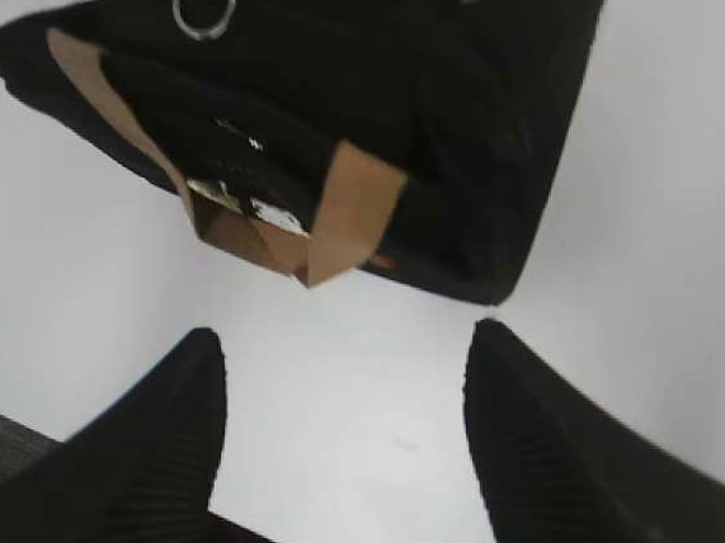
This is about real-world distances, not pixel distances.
From point (286, 250) to point (184, 260) it is 4.1 inches.
In this image, the depth of point (286, 368) is roughly 16.4 inches.
Checking point (638, 168) against point (184, 260), the farther from the camera turns out to be point (184, 260).
Looking at point (32, 36) and point (286, 250), the one further back is point (286, 250).
The depth of point (639, 330) is 14.4 inches.
Point (73, 8) has a depth from the camera of 9.6 inches.
